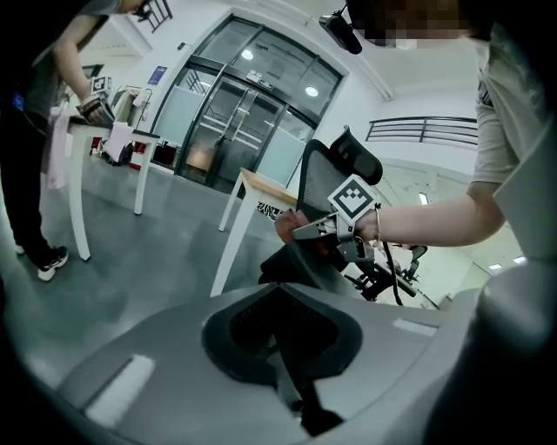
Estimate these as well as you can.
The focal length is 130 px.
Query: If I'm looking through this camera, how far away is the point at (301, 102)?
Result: 2513 mm
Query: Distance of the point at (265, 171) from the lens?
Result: 2998 mm
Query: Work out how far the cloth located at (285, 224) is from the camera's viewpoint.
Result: 316 mm
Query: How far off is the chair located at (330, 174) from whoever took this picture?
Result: 504 mm
